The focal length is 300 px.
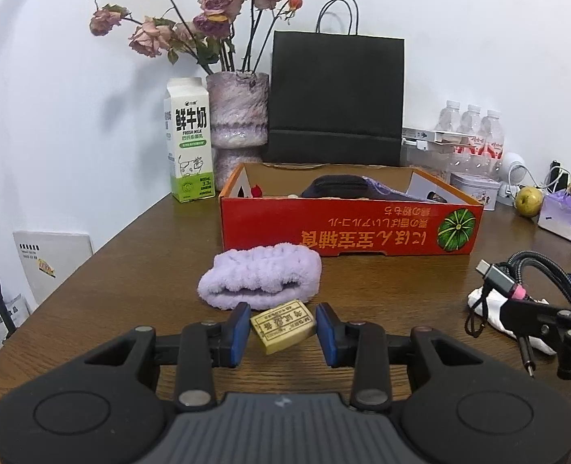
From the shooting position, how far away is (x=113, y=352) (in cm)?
7.7

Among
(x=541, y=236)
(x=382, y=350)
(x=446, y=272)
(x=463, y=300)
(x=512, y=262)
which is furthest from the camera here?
(x=541, y=236)

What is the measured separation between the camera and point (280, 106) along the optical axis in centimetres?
52.8

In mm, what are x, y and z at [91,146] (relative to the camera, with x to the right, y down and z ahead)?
(-520, -232, 668)

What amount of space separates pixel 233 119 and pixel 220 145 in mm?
56

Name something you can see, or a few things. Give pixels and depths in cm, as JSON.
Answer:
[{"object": "small yellowish block", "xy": [282, 324], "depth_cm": 13.8}, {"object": "rolled lilac towel", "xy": [260, 276], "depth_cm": 23.3}, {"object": "black paper bag", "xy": [336, 100], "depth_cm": 51.7}, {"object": "wooden table", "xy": [124, 290], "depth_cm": 27.4}, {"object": "milk carton", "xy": [189, 140], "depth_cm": 50.4}]

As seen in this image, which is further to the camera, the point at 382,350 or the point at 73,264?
the point at 73,264

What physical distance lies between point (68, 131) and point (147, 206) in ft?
1.100

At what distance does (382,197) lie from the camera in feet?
1.228

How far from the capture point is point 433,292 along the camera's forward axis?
27.6 cm

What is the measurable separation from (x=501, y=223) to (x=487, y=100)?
0.340 meters

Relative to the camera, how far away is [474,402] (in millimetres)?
50

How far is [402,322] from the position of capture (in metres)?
0.237

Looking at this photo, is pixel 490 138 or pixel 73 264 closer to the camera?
pixel 490 138

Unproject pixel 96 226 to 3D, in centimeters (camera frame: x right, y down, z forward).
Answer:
(-55.4, -1.7, 76.1)

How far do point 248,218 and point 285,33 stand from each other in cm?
39.2

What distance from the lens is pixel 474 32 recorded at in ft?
1.679

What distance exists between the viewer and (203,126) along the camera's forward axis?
51.1cm
